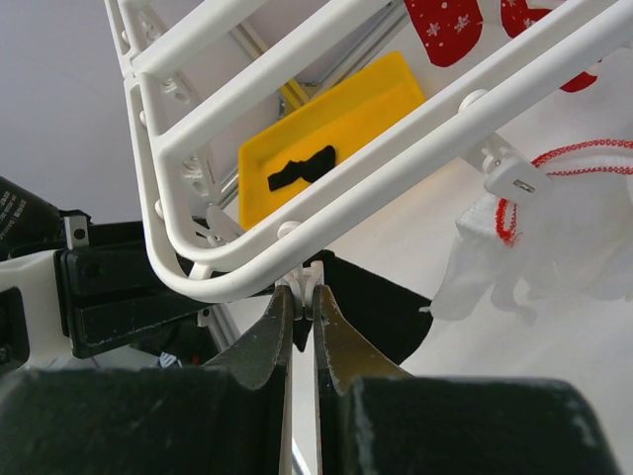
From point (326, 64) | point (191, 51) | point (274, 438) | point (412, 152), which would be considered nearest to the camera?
point (274, 438)

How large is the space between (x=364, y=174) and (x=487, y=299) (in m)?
0.391

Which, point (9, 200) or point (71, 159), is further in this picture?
point (71, 159)

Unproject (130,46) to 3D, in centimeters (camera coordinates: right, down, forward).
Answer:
(-12.4, -12.9, 25.5)

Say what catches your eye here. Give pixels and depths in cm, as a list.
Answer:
- small white dangling clip (305, 280): 14.5 cm

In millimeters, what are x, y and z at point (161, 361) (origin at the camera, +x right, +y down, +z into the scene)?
(-288, 225, 718)

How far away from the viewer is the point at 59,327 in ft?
0.663

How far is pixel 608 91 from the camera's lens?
51.9 cm

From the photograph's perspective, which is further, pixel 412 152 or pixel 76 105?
pixel 76 105

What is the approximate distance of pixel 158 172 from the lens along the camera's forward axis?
182 millimetres

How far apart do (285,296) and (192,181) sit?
0.099 m

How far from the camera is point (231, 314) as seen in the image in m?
0.691

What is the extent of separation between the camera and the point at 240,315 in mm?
679

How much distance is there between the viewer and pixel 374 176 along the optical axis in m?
0.137

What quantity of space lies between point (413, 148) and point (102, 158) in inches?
30.19

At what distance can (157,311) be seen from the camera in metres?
0.215

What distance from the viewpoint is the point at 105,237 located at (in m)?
0.226

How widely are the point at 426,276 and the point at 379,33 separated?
585 millimetres
